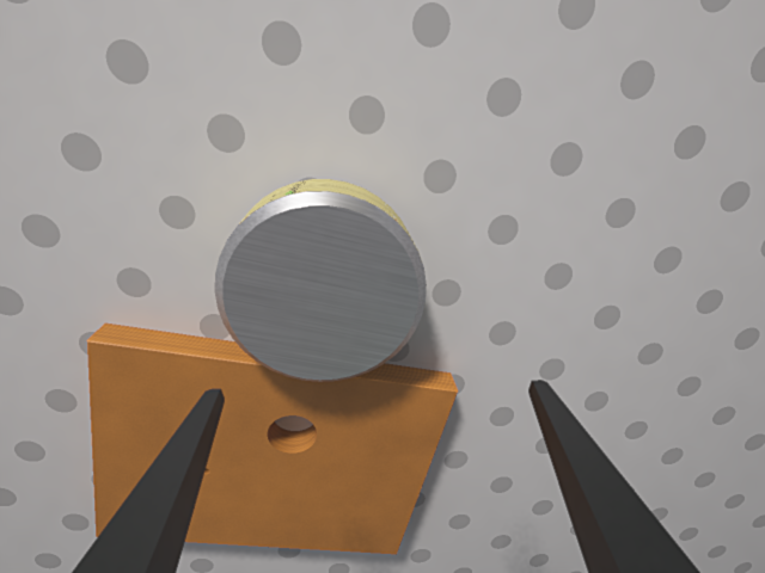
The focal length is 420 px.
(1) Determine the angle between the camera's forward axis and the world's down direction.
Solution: 25 deg
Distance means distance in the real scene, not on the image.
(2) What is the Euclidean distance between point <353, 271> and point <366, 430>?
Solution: 10 cm
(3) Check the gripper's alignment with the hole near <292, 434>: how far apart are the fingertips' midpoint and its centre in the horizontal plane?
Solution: 9 cm
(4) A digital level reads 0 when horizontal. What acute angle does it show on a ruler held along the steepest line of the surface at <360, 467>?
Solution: 0 deg
